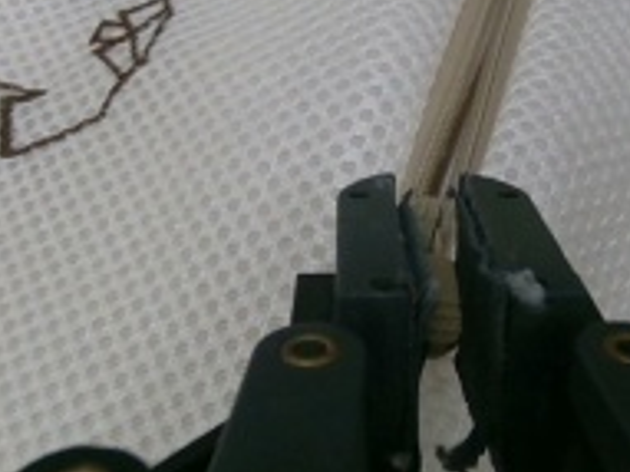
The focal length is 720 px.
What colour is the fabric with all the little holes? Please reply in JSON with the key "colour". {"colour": "white"}
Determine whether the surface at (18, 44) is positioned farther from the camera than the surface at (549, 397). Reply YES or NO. YES
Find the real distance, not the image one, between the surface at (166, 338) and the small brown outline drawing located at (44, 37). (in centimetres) That's roughly 9.1 cm.
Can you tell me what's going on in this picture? A dark gripper is closed around a bundled, beige, cord-like item above a holey mesh fabric with a brown line design on it.
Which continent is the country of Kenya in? Kenya is in Africa.
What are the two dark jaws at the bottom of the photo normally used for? Gripping and holding objects
